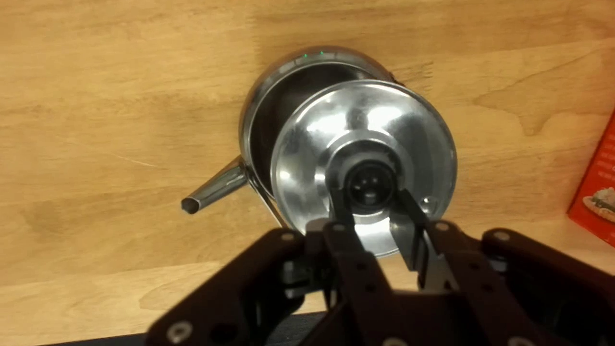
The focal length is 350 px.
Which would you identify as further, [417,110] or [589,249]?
[589,249]

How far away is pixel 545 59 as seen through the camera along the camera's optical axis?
0.272m

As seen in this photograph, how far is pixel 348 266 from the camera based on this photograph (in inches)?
3.82

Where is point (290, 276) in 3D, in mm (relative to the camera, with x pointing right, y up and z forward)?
(-6, -34, 117)

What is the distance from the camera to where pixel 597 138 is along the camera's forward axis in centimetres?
29.5

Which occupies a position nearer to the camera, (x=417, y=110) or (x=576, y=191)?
(x=417, y=110)

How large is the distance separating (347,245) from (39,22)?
27.8 centimetres

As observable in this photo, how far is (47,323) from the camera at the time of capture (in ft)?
1.124

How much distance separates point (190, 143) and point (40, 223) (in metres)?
0.154

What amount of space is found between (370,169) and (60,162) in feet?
0.860

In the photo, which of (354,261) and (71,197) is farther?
(71,197)

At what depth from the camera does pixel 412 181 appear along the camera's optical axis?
6.83 inches

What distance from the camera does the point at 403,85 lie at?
0.893 ft

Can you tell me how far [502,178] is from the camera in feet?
1.001

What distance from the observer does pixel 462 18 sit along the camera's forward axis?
0.853 feet

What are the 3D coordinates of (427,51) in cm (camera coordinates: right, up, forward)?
(9.1, 9.3, 26.7)

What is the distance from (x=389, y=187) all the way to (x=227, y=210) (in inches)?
7.21

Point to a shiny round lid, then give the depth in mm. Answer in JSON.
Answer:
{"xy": [362, 157], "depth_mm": 165}
